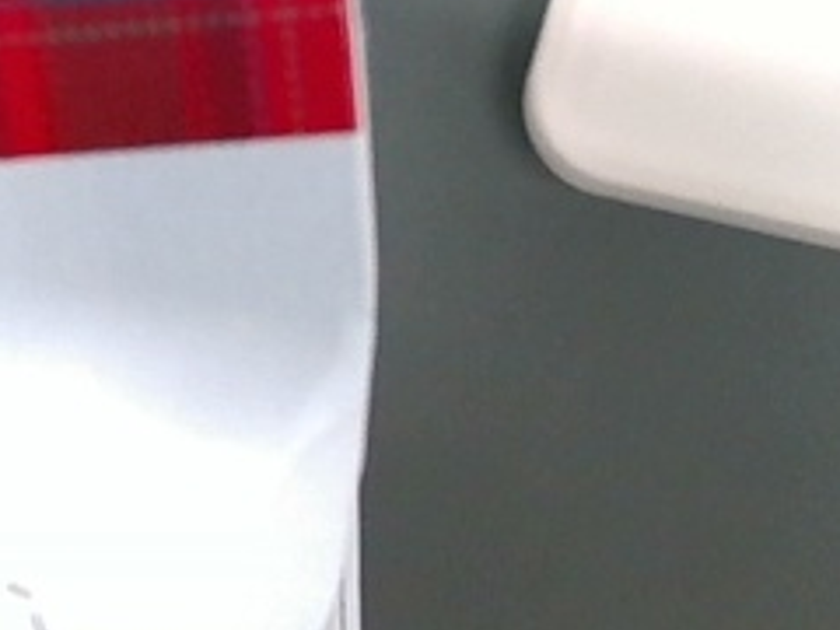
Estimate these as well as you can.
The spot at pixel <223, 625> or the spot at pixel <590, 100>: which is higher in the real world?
the spot at pixel <223, 625>

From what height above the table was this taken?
about 453 mm

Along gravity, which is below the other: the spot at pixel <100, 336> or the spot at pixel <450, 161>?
the spot at pixel <450, 161>

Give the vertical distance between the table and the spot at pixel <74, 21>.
about 370 mm

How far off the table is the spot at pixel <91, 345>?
about 373 mm

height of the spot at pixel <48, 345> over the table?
about 373 mm

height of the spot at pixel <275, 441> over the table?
about 373 mm

